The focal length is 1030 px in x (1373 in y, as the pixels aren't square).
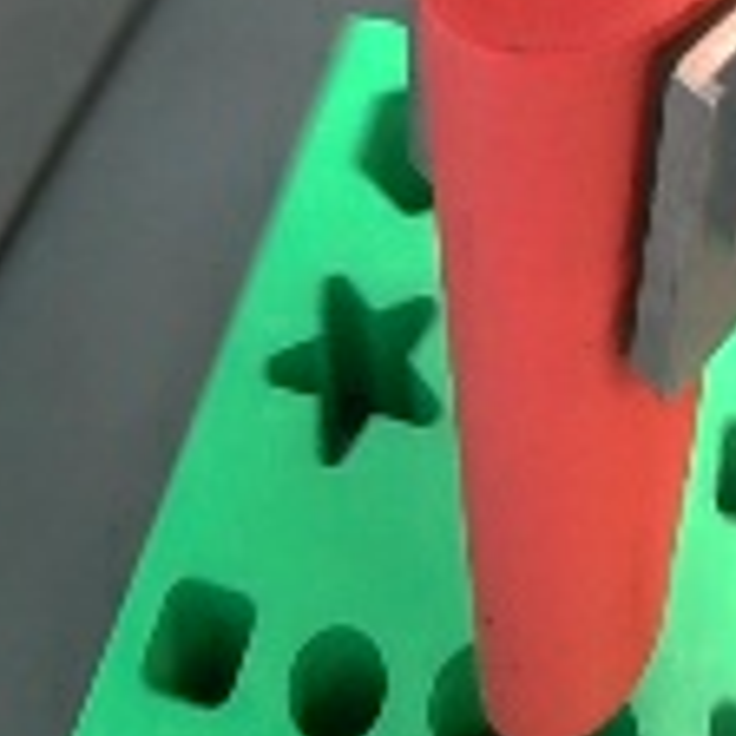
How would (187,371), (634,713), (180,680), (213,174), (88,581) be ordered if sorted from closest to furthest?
(634,713) → (180,680) → (88,581) → (187,371) → (213,174)

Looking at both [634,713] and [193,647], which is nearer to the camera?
[634,713]

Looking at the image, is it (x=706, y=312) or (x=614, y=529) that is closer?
(x=706, y=312)

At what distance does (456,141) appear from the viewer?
13.1cm

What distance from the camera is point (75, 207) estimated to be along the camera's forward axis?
0.440m

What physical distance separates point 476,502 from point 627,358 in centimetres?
4.3

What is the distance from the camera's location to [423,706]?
26.9cm

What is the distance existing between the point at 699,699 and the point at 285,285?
16.3 centimetres

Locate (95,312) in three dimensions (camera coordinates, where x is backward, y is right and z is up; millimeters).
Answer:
(-412, -103, 16)

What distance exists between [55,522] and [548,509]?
24.2cm

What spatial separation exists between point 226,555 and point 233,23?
0.803 feet

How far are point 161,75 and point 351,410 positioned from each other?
0.564ft

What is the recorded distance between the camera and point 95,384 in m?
0.396

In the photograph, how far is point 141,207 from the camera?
1.429 ft

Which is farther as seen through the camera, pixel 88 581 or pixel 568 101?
pixel 88 581

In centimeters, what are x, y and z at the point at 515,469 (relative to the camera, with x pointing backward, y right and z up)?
(-16.8, 2.5, -1.3)

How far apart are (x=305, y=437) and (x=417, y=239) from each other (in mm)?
67

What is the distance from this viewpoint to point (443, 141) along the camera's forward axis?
0.443 ft

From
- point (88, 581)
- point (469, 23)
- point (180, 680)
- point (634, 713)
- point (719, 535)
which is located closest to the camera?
point (469, 23)

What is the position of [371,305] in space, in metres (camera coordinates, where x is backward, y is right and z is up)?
(-0.333, 0.002, 0.015)

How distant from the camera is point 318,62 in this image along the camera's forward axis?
0.466 meters

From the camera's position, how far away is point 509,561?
7.33 inches

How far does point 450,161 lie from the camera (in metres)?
0.136
